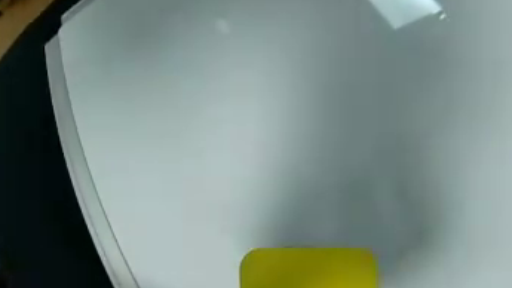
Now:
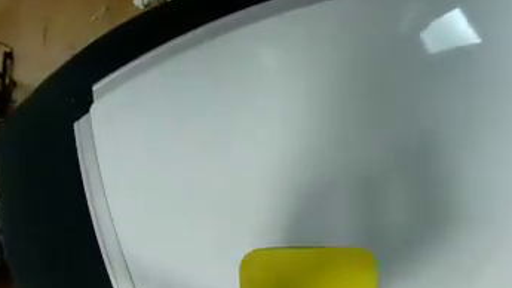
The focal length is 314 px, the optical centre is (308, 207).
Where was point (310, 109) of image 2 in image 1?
out of view
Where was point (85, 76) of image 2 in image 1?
[55, 15]
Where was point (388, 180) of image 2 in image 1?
[296, 12]
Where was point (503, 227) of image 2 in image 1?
[423, 40]
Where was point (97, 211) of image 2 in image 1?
[57, 99]
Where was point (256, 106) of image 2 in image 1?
out of view
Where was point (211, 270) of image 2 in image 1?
[146, 110]
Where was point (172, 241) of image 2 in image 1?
[115, 96]
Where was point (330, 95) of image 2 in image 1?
out of view
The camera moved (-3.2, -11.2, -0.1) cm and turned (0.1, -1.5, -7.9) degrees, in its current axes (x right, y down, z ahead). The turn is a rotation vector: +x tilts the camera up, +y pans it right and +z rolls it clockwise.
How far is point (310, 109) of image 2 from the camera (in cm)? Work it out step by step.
Same point in image 1: out of view, so can't triangulate
Estimated depth ≈ 18.2 cm
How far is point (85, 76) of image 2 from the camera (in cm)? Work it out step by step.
Same point in image 1: (55, 15)
Lens distortion: too large to triangulate
Estimated depth ≈ 19.0 cm
